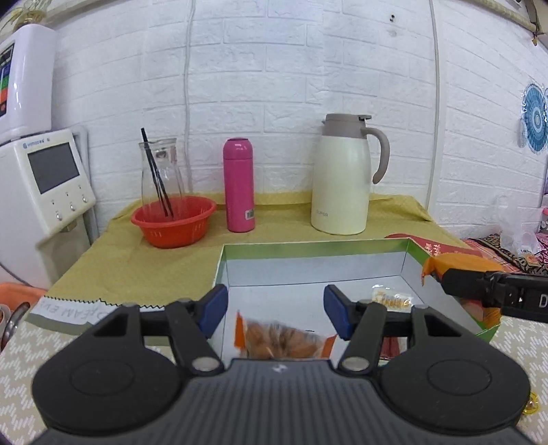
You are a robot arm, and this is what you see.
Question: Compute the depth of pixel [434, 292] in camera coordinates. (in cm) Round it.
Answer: 29cm

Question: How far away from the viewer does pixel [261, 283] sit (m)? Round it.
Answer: 0.36m

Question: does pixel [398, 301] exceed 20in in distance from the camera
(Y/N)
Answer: N

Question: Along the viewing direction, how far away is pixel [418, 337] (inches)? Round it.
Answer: 3in

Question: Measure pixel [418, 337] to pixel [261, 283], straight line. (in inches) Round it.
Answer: 12in

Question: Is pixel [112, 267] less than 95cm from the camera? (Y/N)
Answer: Y

